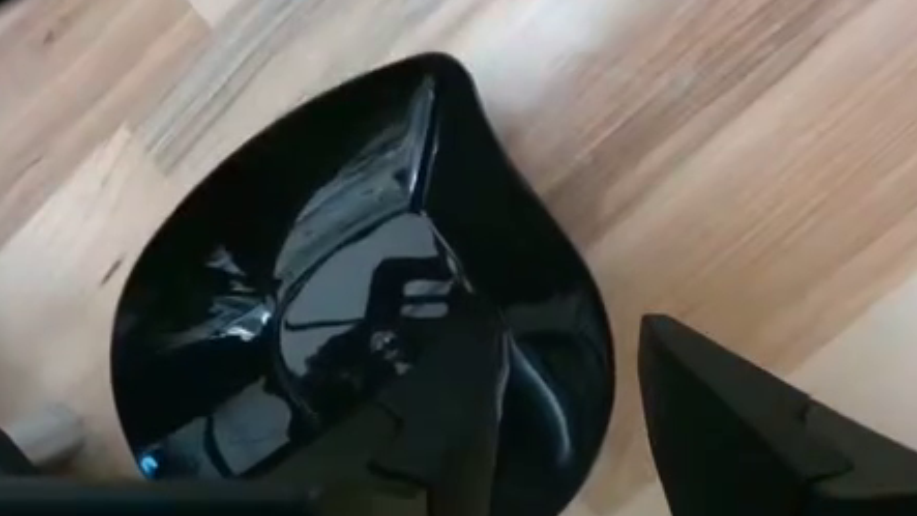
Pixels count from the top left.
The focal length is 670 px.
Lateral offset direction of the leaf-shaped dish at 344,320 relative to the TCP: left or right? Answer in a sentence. With respect to the fingers, the leaf-shaped dish at 344,320 is located on the left.
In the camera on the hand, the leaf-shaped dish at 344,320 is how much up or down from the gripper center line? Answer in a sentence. Aligning the fingers with the leaf-shaped dish at 344,320, as seen in the wrist camera, takes a vertical move of 4 mm up.
